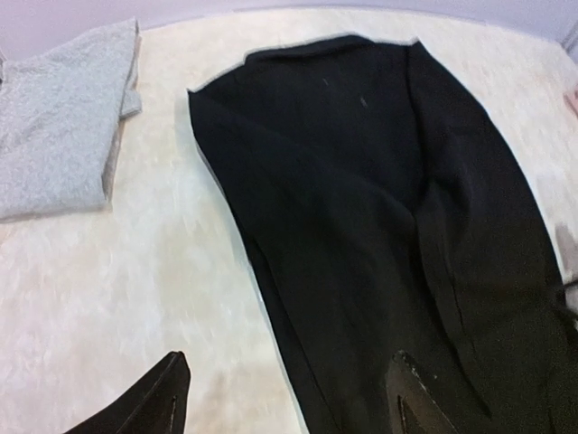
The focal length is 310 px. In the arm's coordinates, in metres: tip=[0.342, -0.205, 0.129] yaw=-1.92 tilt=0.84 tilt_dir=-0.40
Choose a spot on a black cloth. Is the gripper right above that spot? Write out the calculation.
Black cloth: at (390, 223)
Going straight down, the gripper lands at: (278, 352)
Gap right in the image ≈ 0.087 m
Gap up in the image ≈ 0.095 m
Image right, in the arm's axes = (cos(yaw), sin(yaw)) = (cos(-1.92), sin(-1.92)) = (-0.342, -0.940)
Image up, in the arm's axes = (-sin(yaw), cos(yaw)) = (0.940, -0.342)
Move = gap right * image right + gap up * image up = 0.087 * (-0.342, -0.940) + 0.095 * (0.940, -0.342) = (0.060, -0.114) m
Goal = tip + move = (0.342, -0.205) + (0.060, -0.114) = (0.402, -0.319) m
Distance to move = sqrt(0.060^2 + (-0.114)^2) = 0.129 m
Lined up (within 0.02 m)? 0.129 >= 0.02, so no
